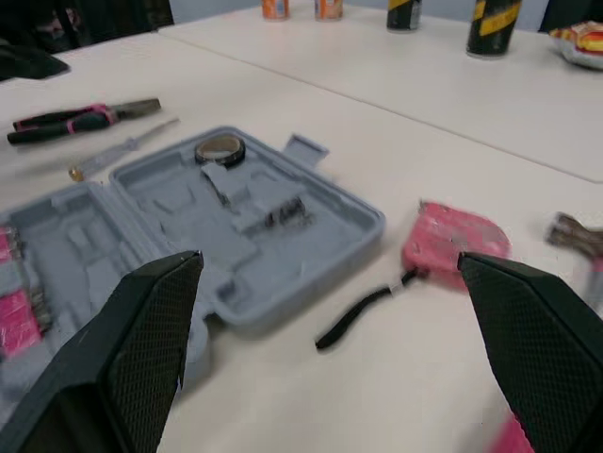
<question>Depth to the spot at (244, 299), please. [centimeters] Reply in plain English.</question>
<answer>The camera sees the spot at (244, 299) at a depth of 20.2 cm.</answer>
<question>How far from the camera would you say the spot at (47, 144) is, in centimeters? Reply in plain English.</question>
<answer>The depth of the spot at (47, 144) is 38.8 cm.</answer>
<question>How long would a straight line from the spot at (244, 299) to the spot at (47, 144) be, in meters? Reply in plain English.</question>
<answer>Taking depth into account, the spot at (244, 299) and the spot at (47, 144) are 0.327 m apart.</answer>
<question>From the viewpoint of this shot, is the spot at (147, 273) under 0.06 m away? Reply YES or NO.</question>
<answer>NO</answer>
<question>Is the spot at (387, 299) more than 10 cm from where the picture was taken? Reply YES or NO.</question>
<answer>YES</answer>
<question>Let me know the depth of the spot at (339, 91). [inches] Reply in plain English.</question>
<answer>From the lens, the spot at (339, 91) is about 17.5 in away.</answer>
